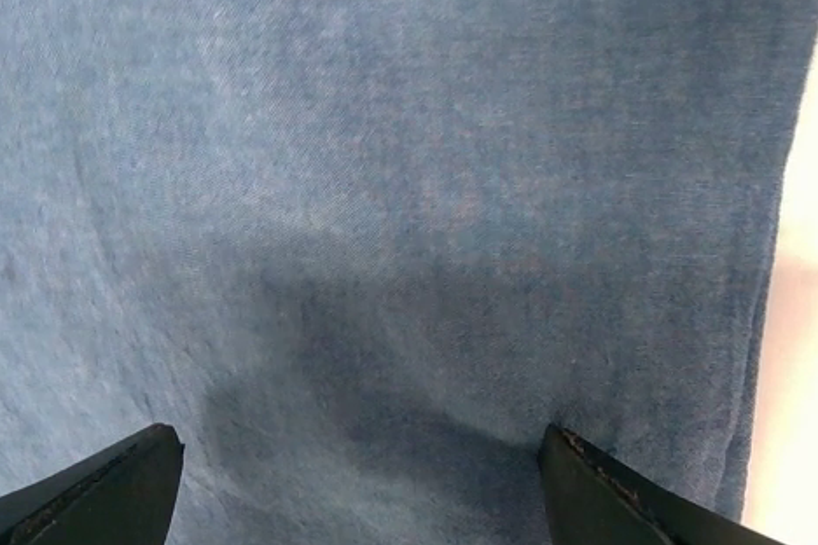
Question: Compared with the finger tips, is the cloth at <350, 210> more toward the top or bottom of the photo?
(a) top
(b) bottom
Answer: (a) top

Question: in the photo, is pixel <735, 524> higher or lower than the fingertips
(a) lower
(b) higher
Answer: (a) lower

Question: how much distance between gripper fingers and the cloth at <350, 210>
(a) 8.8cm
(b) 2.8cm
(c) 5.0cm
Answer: (c) 5.0cm

